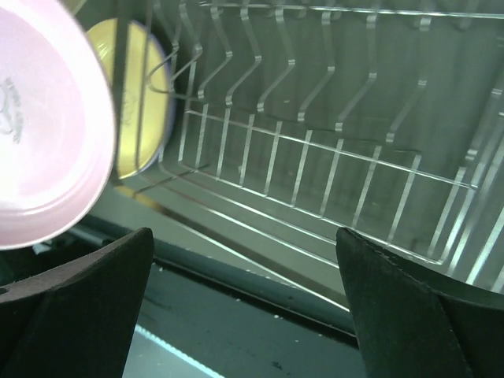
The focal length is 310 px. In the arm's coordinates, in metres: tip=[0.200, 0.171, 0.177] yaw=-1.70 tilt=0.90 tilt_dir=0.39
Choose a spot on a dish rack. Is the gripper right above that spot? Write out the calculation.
Dish rack: pixel (329, 114)
Spot straight below the gripper: (341, 195)
Gap right in the picture: about -0.013 m
Gap up in the picture: about 0.075 m
Picture right, in the arm's axes = (cos(yaw), sin(yaw)) = (cos(-1.70), sin(-1.70)) = (-0.129, -0.992)
Picture up, in the arm's axes = (-sin(yaw), cos(yaw)) = (0.992, -0.129)
Move = gap right * picture right + gap up * picture up = -0.013 * (-0.129, -0.992) + 0.075 * (0.992, -0.129) = (0.076, 0.003) m
New position = tip + move = (0.200, 0.171) + (0.076, 0.003) = (0.276, 0.174) m
Length of the move = sqrt(0.076^2 + 0.003^2) = 0.076 m
Lined up (within 0.02 m)? 0.076 >= 0.02, so no
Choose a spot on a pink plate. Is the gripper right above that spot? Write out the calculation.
Pink plate: pixel (57, 109)
Spot straight below the gripper: (341, 195)
Gap right in the picture: about -0.147 m
Gap up in the picture: about 0.067 m
Picture right, in the arm's axes = (cos(yaw), sin(yaw)) = (cos(-1.70), sin(-1.70)) = (-0.129, -0.992)
Picture up, in the arm's axes = (-sin(yaw), cos(yaw)) = (0.992, -0.129)
Move = gap right * picture right + gap up * picture up = -0.147 * (-0.129, -0.992) + 0.067 * (0.992, -0.129) = (0.085, 0.137) m
New position = tip + move = (0.200, 0.171) + (0.085, 0.137) = (0.285, 0.308) m
Length of the move = sqrt(0.085^2 + 0.137^2) = 0.161 m
Lined up (within 0.02 m)? 0.161 >= 0.02, so no
